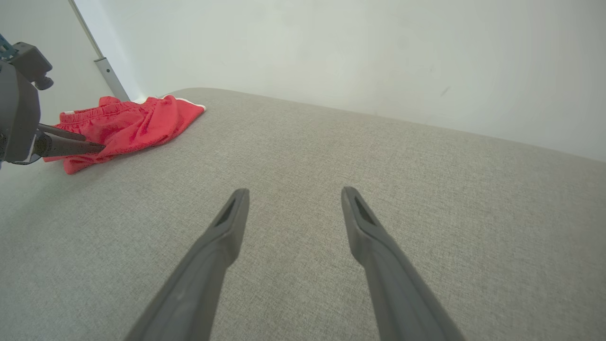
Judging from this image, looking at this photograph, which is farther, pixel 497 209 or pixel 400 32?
pixel 400 32

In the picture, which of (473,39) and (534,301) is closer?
(534,301)

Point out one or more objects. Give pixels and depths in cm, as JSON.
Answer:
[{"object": "pale wall", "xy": [331, 47], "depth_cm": 47.2}]

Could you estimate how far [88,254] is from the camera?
0.689 feet

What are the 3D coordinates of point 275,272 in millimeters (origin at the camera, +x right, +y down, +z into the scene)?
(-21, 64, 174)

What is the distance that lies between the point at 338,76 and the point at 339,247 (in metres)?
0.433

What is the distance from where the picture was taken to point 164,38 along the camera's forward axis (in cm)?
70.9

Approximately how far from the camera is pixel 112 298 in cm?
17.9

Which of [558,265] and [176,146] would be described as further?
[176,146]

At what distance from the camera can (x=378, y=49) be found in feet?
1.410

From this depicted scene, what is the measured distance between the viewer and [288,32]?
50.1 centimetres

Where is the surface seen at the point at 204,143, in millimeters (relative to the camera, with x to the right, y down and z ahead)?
(-136, -60, 314)

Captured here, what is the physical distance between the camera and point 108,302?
0.580ft

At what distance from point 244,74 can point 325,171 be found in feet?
1.690

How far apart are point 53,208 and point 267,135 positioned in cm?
27.6

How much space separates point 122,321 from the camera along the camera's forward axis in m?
0.166

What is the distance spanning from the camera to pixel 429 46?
387mm

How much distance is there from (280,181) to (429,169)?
156 mm
